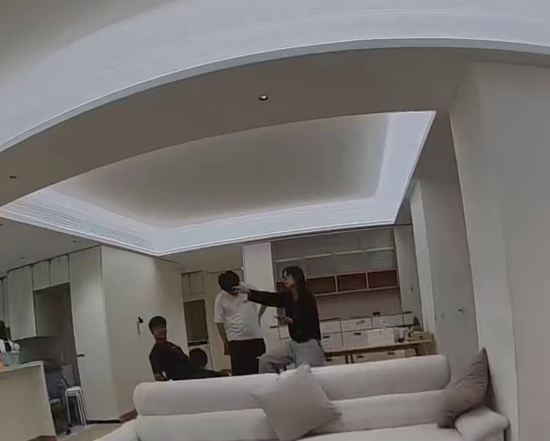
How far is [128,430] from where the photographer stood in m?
2.513

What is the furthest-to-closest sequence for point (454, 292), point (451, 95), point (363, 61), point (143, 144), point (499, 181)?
point (454, 292) > point (143, 144) > point (451, 95) > point (363, 61) > point (499, 181)

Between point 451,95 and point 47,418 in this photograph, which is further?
point 47,418

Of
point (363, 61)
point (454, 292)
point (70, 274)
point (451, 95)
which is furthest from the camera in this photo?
point (70, 274)

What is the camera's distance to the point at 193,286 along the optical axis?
7.211 m

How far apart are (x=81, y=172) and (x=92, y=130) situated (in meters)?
0.669

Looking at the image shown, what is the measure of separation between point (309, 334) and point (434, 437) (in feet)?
6.733

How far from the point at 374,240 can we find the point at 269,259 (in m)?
1.636

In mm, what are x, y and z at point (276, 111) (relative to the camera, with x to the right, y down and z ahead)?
(-11, -684, 2459)

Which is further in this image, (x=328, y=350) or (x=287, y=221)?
(x=287, y=221)

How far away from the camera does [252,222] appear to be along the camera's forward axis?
5.928m

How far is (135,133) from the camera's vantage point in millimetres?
2506

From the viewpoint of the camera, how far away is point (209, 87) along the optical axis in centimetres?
212.9

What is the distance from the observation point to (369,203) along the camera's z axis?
5.515 metres

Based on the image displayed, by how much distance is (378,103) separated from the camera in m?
2.387

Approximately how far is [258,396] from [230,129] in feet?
5.658

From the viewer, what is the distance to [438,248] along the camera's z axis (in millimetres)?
3592

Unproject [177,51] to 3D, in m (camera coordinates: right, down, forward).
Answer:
(-0.561, -0.939, 2.062)

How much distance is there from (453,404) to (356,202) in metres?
3.988

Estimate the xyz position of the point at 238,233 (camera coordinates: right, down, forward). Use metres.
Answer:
(-0.551, 0.188, 5.969)

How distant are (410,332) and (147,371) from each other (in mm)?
4007

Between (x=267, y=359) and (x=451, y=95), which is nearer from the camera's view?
(x=451, y=95)

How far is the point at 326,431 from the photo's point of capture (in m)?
2.119
